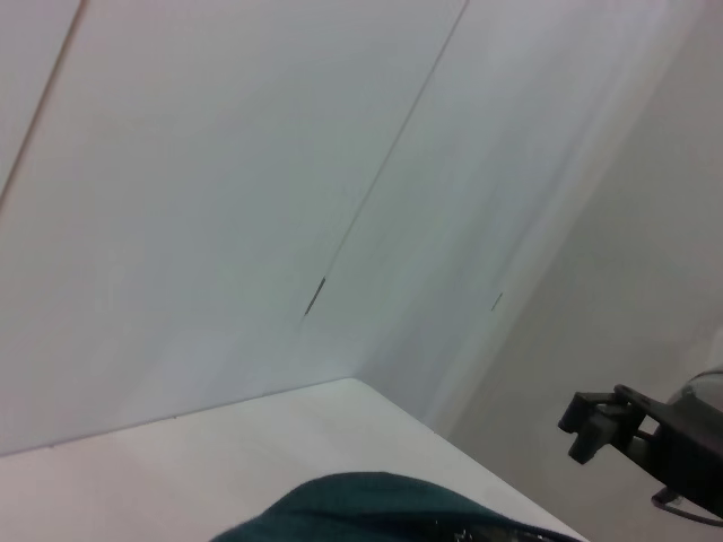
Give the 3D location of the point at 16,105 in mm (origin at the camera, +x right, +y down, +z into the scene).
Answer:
(-161, -81, 331)

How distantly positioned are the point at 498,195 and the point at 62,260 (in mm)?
744

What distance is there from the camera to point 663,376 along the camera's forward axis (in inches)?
64.08

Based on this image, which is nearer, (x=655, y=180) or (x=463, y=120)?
(x=463, y=120)

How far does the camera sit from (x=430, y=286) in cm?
100.3

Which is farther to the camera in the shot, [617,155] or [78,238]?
[617,155]

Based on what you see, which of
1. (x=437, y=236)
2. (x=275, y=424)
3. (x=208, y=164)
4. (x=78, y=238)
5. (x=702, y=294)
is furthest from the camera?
(x=702, y=294)

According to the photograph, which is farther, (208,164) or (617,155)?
(617,155)

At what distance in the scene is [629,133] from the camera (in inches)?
64.81

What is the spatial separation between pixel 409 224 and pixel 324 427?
0.253 metres

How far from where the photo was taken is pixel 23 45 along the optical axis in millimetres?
318

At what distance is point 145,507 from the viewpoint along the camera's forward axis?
1.586ft

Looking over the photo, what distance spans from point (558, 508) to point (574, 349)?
1.304 ft

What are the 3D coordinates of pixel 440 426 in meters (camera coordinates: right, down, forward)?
(0.205, 0.363, 1.647)

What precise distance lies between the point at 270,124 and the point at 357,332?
1.342 feet

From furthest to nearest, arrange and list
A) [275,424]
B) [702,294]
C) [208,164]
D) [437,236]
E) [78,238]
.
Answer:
[702,294] → [437,236] → [275,424] → [208,164] → [78,238]

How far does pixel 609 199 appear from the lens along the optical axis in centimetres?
167.3

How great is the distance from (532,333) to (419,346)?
0.707 metres

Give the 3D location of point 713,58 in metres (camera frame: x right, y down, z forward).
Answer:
(0.821, -0.496, 1.587)

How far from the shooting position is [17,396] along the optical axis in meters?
0.437

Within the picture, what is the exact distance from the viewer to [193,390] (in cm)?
60.8

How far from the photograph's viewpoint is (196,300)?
0.538 metres

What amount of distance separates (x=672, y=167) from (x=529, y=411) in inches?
26.74
